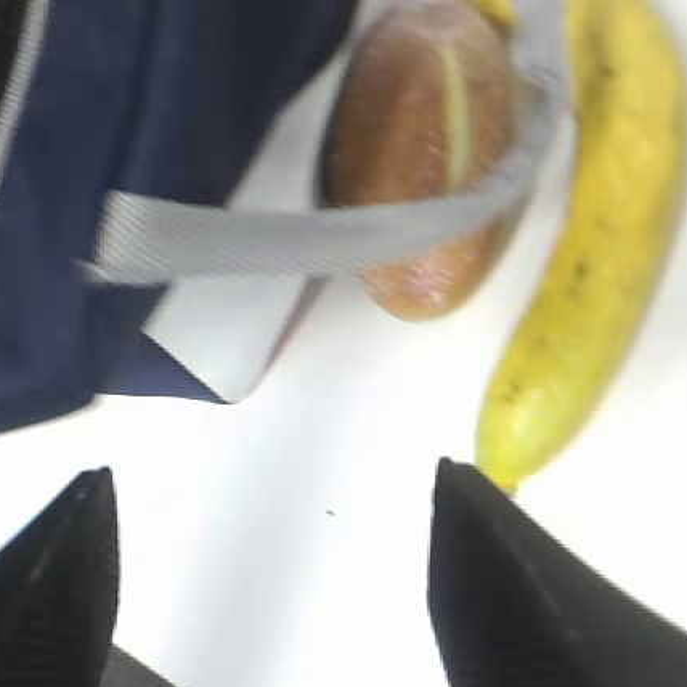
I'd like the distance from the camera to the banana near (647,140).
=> approximately 243 mm
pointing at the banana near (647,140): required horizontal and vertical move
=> 119 mm right and 33 mm up
